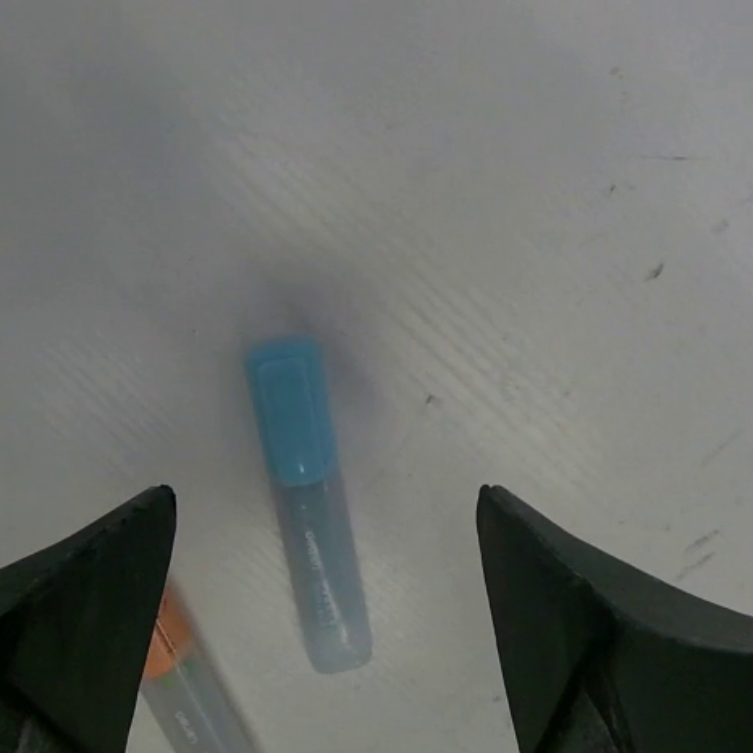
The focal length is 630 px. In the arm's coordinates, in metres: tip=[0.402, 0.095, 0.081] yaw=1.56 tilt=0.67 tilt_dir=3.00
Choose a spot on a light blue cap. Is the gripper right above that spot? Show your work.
Light blue cap: pixel (283, 367)
Spot straight below the gripper: (319, 441)
Error right in the picture ≈ -0.010 m
Error up in the picture ≈ 0.024 m
Picture right, in the arm's axes = (cos(yaw), sin(yaw)) = (cos(1.56), sin(1.56)) = (0.011, 1.000)
Picture up, in the arm's axes = (-sin(yaw), cos(yaw)) = (-1.000, 0.011)
Move = error right × picture right + error up × picture up = -0.010 × (0.011, 1.000) + 0.024 × (-1.000, 0.011) = (-0.024, -0.010) m
Target = tip + move = (0.402, 0.095) + (-0.024, -0.010) = (0.378, 0.085) m
Length of the move = √((-0.024)² + (-0.010)²) = 0.026 m
Lined up (within 0.02 m)? 0.026 ≥ 0.02, so no
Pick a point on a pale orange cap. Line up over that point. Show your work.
Pale orange cap: pixel (172, 634)
Spot straight below the gripper: (319, 441)
Error right in the picture ≈ -0.049 m
Error up in the picture ≈ -0.067 m
Picture right, in the arm's axes = (cos(yaw), sin(yaw)) = (cos(1.56), sin(1.56)) = (0.011, 1.000)
Picture up, in the arm's axes = (-sin(yaw), cos(yaw)) = (-1.000, 0.011)
Move = error right × picture right + error up × picture up = -0.049 × (0.011, 1.000) + (-0.067) × (-1.000, 0.011) = (0.066, -0.050) m
Target = tip + move = (0.402, 0.095) + (0.066, -0.050) = (0.468, 0.045) m
Length of the move = √(0.066² + (-0.050)²) = 0.083 m
Lined up before moving (within 0.02 m)? 0.083 ≥ 0.02, so no
